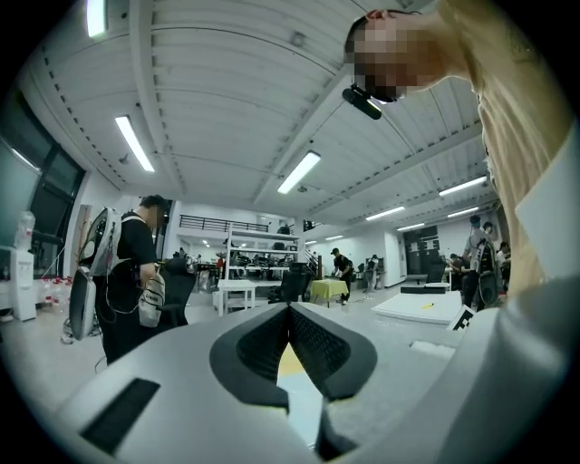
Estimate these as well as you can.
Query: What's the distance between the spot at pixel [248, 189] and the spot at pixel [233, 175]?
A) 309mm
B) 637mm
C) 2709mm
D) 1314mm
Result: B)
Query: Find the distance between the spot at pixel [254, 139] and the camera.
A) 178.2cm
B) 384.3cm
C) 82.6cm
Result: A)
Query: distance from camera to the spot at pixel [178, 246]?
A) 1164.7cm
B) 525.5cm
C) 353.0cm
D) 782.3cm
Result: B)
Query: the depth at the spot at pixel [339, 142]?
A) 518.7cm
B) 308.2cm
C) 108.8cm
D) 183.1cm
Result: D)
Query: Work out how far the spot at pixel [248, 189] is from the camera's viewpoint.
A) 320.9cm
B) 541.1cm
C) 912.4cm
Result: A)
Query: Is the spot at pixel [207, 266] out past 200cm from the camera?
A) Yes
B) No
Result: A)
